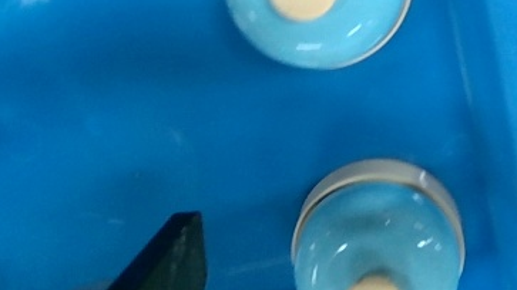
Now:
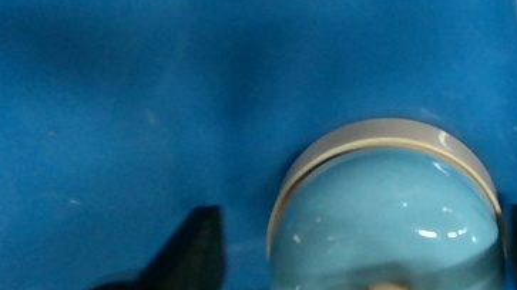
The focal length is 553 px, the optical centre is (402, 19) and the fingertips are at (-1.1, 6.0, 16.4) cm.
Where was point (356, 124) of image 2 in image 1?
[357, 163]
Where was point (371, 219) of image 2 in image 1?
[364, 232]
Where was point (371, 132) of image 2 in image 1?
[367, 170]
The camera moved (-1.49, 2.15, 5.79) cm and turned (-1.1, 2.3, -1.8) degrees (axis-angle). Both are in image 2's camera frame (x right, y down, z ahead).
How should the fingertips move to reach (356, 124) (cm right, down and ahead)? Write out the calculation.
Same point in image 1: (357, 163)
Lens distortion: small
Without the rotation = (357, 163) rotated by (1.1, -2.3, 1.8) degrees = (330, 150)
Shift in x = 330 - 356 = -26 px
Pixels from centre = 330 - 402 = -72 px
Depth = (focal length * move right - pixels from centre * move ahead) / shift = (553 * (-1.49) - (-72) * 5.79) / (-26) = (-823.97 - (-416.88)) / (-26) = -407.09 / (-26) = 15.7 cm
Right of the camera = (x - centre x) * depth / focal length = (356 - 402) * 15.7 / 553 = -1.3 cm
Down from the camera = (y - centre y) * depth / focal length = (124 - 19) * 15.7 / 553 = 3.0 cm
From the fingertips = (right, down, depth) - fingertips = (-1.3, 3.0, 15.7) - (-1.1, 6.0, 16.4) = (-0.2, -3.0, -0.7) cm
Between the fingers? no
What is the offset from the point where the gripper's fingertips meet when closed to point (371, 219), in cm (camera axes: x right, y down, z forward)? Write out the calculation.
Same point in image 1: (364, 232)
Lens distortion: small
Without the rotation = (364, 232) rotated by (1.1, -2.3, 1.8) degrees = (335, 219)
Shift in x = 335 - 371 = -36 px
Pixels from centre = 335 - 402 = -67 px
Depth = (focal length * move right - pixels from centre * move ahead) / shift = (553 * (-1.49) - (-67) * 5.79) / (-36) = (-823.97 - (-387.93)) / (-36) = -436.04 / (-36) = 12.1 cm
Right of the camera = (x - centre x) * depth / focal length = (371 - 402) * 12.1 / 553 = -0.7 cm
Down from the camera = (y - centre y) * depth / focal length = (219 - 19) * 12.1 / 553 = 4.4 cm
From the fingertips = (right, down, depth) - fingertips = (-0.7, 4.4, 12.1) - (-1.1, 6.0, 16.4) = (0.4, -1.6, -4.3) cm
Between the fingers? no
